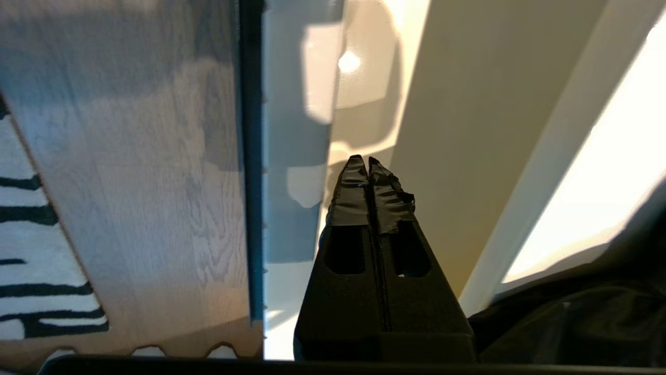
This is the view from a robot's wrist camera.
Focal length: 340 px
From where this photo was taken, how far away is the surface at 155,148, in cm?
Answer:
Roughly 52.8cm from the viewpoint.
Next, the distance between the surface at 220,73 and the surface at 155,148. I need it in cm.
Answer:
About 16.4cm, straight-line.
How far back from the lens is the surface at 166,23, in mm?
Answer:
It's 433mm away.
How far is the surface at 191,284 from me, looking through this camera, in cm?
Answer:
Roughly 70.5cm.
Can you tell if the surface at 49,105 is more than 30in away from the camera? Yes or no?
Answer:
No.
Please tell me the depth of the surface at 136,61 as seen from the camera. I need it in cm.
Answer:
Roughly 45.3cm.
